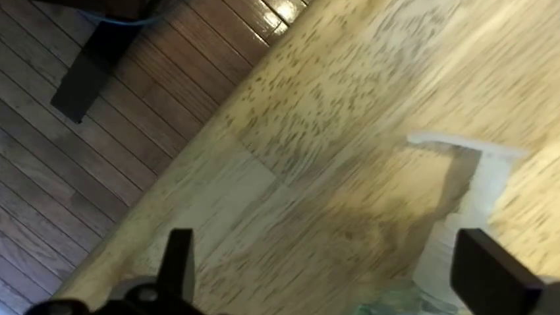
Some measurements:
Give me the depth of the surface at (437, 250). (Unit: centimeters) about 20.1 cm
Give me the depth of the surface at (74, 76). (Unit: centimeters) about 105.1 cm
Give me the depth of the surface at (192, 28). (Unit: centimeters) about 110.1 cm
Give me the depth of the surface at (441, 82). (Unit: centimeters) about 20.6 cm
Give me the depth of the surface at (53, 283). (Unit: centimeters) about 126.1 cm
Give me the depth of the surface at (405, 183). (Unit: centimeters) about 21.6 cm
